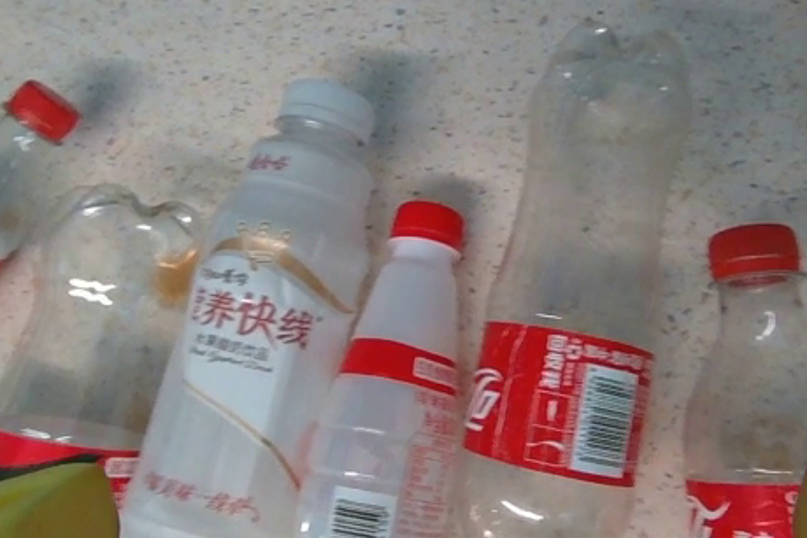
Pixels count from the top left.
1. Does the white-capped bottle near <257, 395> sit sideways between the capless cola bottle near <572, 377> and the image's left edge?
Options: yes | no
yes
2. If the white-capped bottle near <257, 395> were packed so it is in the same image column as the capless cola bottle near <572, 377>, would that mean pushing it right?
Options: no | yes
yes
